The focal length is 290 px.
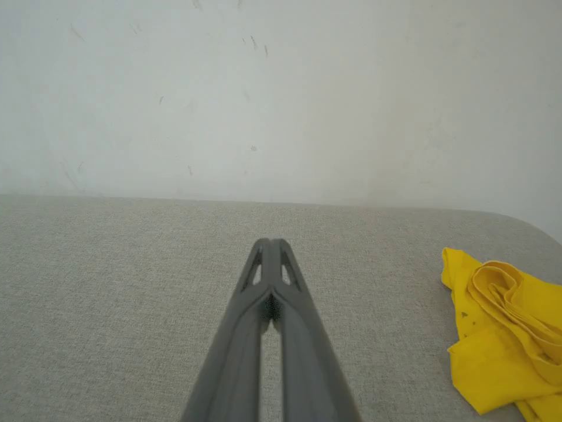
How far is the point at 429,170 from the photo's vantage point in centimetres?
50.8

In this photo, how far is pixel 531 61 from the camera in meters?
0.404

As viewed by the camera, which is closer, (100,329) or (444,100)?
(100,329)

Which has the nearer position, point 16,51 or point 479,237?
point 479,237

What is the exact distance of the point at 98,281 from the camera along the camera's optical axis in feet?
0.871

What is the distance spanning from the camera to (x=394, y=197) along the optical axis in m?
0.541

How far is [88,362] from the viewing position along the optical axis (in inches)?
7.82

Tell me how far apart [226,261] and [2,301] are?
20.1 centimetres

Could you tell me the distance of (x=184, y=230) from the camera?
34.5cm

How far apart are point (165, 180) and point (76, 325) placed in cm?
37.4

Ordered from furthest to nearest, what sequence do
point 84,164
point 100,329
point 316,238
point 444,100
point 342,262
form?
point 84,164 → point 444,100 → point 316,238 → point 342,262 → point 100,329

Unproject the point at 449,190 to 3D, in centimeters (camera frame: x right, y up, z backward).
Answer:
(30.2, 3.7, -52.4)

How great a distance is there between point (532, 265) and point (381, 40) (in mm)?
343

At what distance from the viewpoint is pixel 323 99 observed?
1.506 ft

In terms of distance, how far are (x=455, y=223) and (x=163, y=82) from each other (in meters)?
0.485

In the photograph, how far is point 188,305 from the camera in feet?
0.801

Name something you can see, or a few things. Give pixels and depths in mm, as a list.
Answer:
- garment [537, 340]: 190 mm

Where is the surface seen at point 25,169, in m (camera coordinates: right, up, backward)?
(-0.535, 0.086, -0.575)
